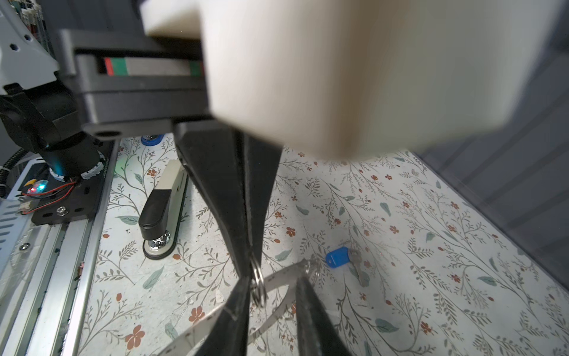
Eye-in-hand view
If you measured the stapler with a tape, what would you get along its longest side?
14.9 cm

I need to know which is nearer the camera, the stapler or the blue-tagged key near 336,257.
the stapler

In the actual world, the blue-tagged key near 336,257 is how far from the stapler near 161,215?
26.0 cm

